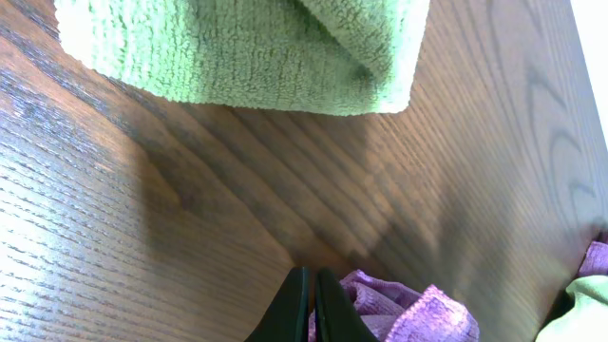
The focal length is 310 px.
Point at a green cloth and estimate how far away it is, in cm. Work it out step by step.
Pixel: (317, 56)
Endpoints: (75, 57), (417, 57)
Apparent size = 417 - 75 = 342 px
True size ≈ 13.8 cm
Depth = focal length · true size / apparent size = 310 · 13.8 / 342 = 12.5 cm
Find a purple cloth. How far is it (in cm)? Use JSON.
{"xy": [406, 316], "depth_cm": 14.9}
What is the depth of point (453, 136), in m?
0.232
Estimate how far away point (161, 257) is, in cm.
13.2
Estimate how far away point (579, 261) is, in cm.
45.3
